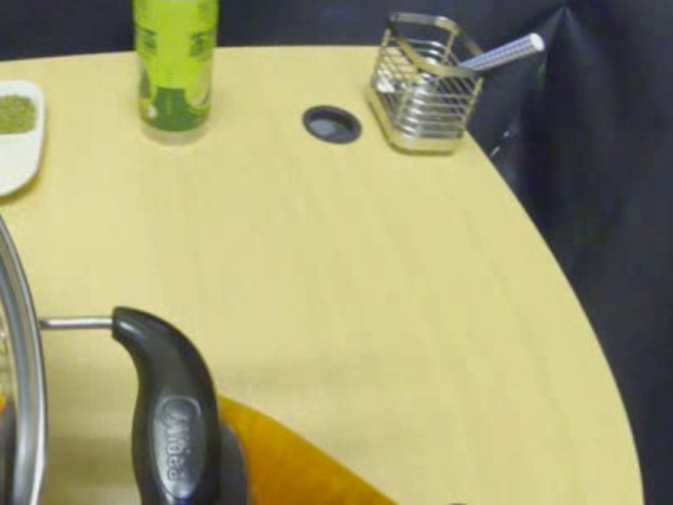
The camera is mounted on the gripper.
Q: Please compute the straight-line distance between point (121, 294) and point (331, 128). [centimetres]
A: 26.9 centimetres
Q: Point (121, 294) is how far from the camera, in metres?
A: 0.329 metres
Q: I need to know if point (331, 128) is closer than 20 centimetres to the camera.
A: no
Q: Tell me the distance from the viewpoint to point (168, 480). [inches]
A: 4.3 inches
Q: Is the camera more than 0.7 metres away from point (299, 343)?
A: no
